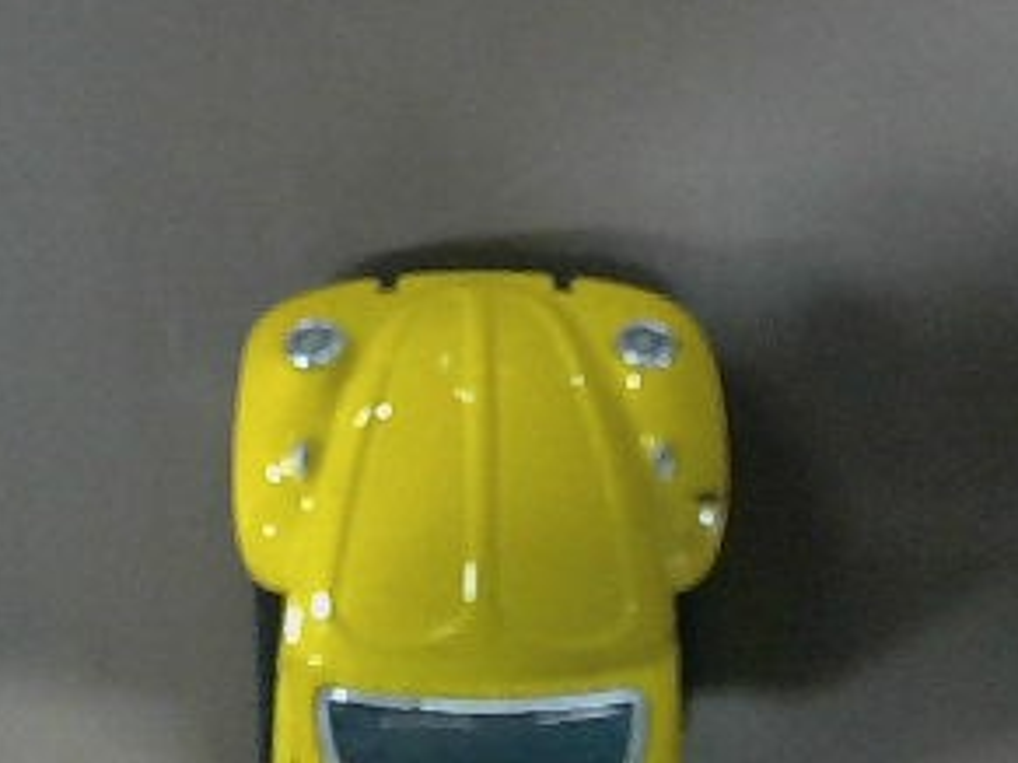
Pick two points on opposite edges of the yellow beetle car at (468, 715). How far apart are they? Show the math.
Actual size ≈ 3.8 cm
Endpoints: (274, 715), (676, 715)
Size in the image = 676 - 274 = 402 px
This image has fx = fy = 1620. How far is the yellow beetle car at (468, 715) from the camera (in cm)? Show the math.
Distance = focal length * actual size / size in the image = 1620 * 3.8 / 402 = 15.3 cm
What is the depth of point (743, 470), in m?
0.18
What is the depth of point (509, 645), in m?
0.15
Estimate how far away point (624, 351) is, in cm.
15.9
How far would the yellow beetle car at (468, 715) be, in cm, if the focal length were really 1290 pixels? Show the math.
Distance = focal length * actual size / size in the image = 1290 * 3.8 / 402 = 12.2 cm
